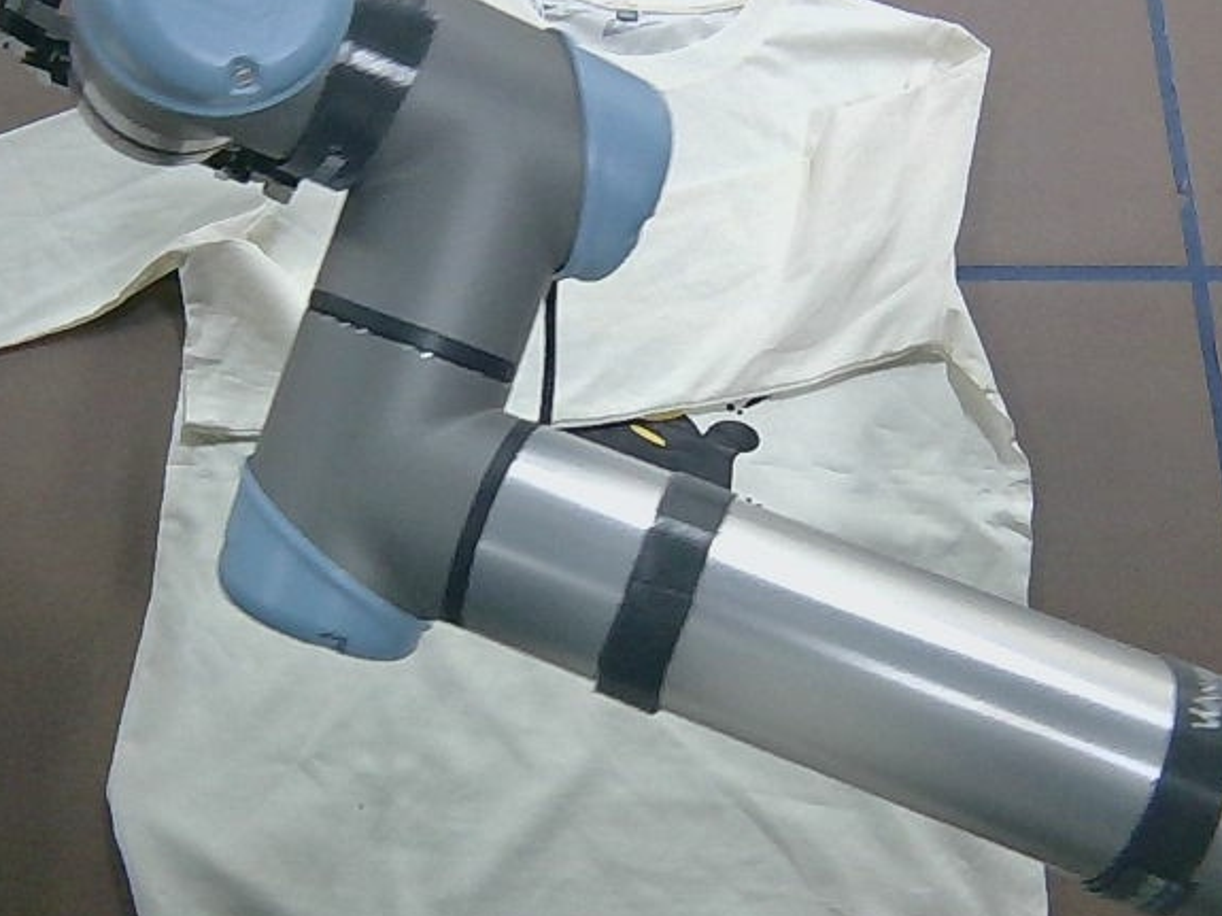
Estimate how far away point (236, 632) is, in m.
0.82
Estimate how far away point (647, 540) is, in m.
0.46
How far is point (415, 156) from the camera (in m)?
0.47
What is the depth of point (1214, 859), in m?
0.43
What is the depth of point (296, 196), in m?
0.91
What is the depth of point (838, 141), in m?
0.90
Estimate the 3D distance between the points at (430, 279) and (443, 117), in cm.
5.1
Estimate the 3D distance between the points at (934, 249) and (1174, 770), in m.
0.51
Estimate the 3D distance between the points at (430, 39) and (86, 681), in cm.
48.5
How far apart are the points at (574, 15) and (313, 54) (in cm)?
55.9
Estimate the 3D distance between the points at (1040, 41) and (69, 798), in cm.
74.9
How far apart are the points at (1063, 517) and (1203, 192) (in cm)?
24.2
